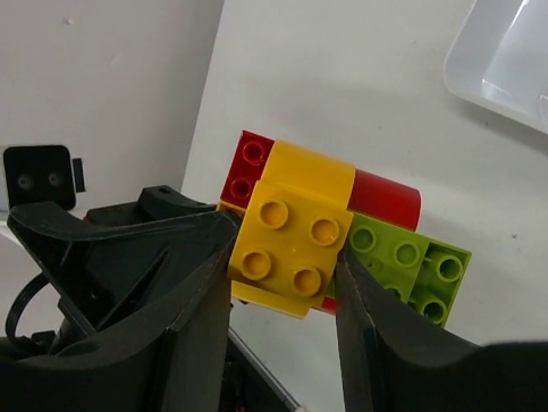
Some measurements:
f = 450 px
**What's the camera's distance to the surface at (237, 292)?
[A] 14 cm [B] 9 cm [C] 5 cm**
[A] 14 cm

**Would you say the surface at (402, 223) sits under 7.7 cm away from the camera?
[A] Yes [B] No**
[B] No

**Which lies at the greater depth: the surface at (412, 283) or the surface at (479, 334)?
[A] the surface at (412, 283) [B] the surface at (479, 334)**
[B] the surface at (479, 334)

